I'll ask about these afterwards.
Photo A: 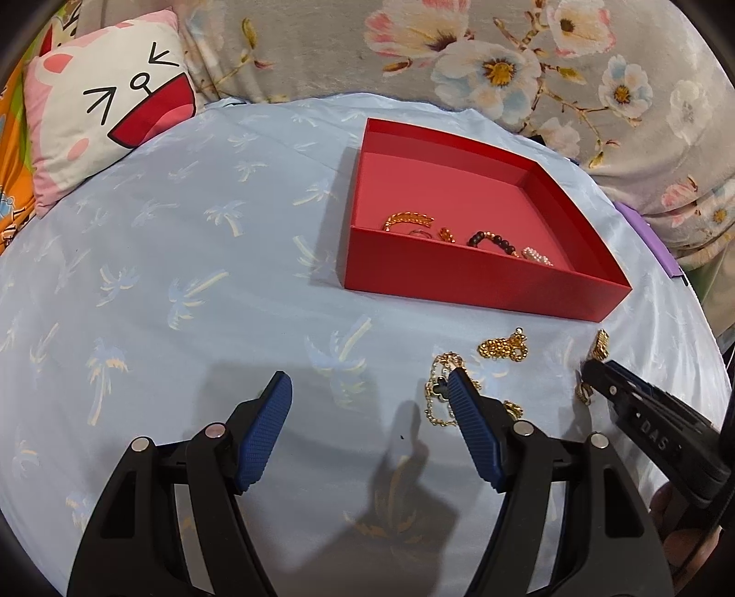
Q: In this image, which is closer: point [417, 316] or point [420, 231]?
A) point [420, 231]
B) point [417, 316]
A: B) point [417, 316]
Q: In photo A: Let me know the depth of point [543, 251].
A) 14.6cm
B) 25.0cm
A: B) 25.0cm
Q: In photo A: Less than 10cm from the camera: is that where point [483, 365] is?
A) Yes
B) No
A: B) No
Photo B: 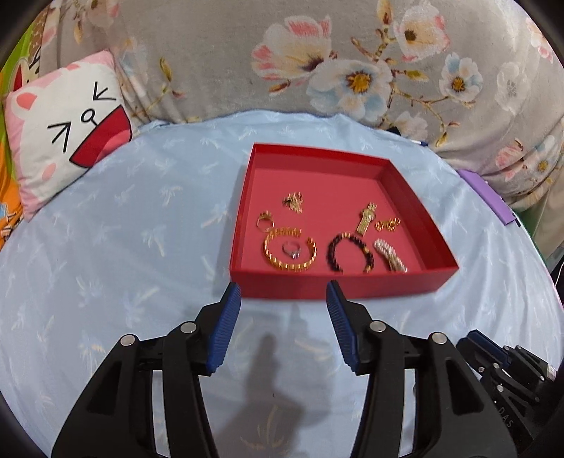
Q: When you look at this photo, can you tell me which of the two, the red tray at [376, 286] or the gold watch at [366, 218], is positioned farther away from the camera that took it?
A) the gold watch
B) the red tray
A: A) the gold watch
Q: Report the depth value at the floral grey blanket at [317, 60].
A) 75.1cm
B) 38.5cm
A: B) 38.5cm
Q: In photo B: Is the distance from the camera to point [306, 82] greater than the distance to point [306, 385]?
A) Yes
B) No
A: A) Yes
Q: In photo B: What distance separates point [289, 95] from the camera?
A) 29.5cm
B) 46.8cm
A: B) 46.8cm
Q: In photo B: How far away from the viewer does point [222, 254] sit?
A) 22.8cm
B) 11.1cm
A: A) 22.8cm
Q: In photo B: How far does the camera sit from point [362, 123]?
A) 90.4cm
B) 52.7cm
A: B) 52.7cm
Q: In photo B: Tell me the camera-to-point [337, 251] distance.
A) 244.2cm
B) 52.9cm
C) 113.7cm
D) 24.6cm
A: D) 24.6cm
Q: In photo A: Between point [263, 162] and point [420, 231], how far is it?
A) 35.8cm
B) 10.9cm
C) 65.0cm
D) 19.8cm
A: D) 19.8cm
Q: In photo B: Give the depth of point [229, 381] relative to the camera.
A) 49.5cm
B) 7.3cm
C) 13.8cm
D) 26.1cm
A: C) 13.8cm
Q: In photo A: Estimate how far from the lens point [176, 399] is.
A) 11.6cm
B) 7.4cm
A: A) 11.6cm
